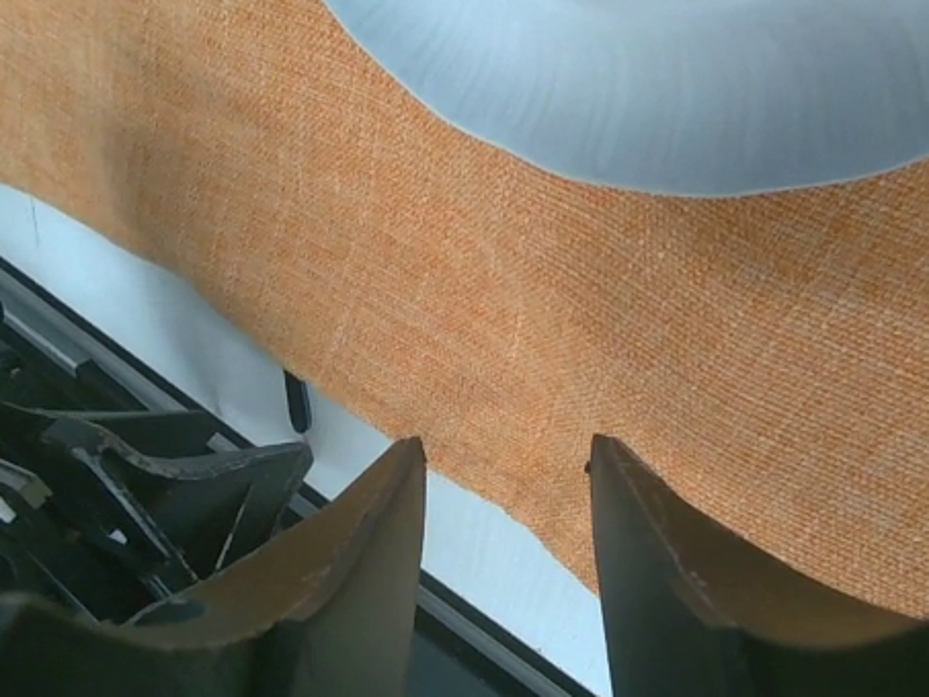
<question>To grab the plate at (675, 3), do I steer left or right?</question>
<answer>right</answer>
<question>Please estimate how far the plate at (675, 3) lies ahead of the gripper tips along its pointing axis. [cm]</question>
<answer>around 6 cm</answer>
